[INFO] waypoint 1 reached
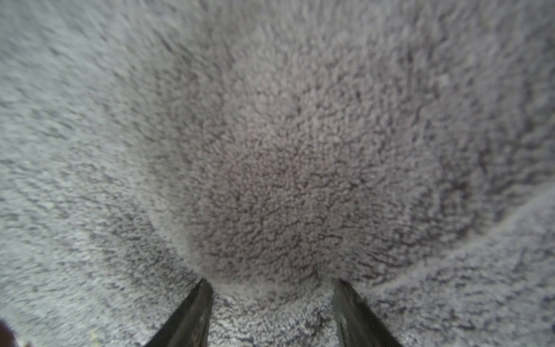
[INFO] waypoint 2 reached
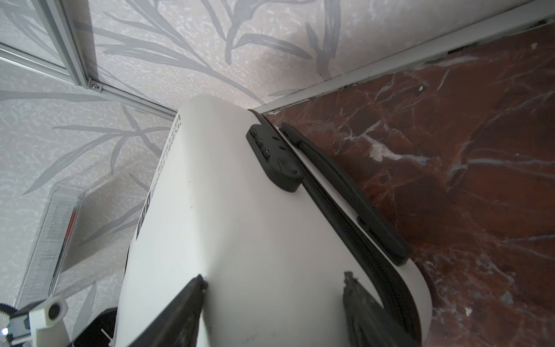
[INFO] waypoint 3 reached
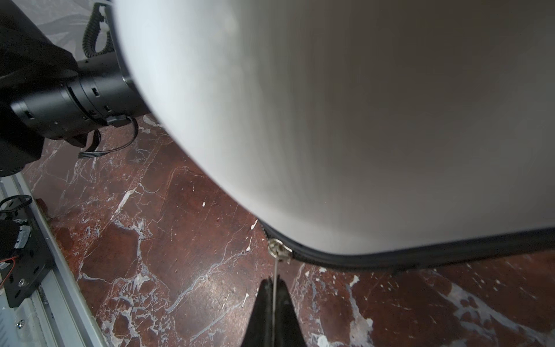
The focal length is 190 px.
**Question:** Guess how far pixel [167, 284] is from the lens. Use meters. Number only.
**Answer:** 0.228

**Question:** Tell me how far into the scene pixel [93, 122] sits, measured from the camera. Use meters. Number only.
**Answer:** 0.192

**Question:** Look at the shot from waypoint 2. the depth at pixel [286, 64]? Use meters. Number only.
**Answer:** 0.361

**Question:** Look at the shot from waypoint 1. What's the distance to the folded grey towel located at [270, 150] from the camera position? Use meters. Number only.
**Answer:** 0.084

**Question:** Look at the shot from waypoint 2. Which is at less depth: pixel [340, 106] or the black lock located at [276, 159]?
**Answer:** black lock located at [276, 159]

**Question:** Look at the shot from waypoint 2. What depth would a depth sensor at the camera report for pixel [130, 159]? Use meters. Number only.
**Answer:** 0.695

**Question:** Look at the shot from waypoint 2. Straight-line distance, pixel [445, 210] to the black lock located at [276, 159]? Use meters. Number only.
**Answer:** 0.179

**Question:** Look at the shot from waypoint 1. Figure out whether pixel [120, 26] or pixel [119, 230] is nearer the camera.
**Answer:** pixel [120, 26]

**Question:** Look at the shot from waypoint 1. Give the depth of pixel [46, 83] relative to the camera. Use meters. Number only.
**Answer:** 0.079

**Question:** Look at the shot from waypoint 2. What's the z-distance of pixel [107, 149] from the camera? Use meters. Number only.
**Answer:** 0.655

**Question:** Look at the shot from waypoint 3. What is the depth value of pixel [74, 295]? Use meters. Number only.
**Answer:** 0.263

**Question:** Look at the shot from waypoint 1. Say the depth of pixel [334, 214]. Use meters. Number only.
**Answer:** 0.086

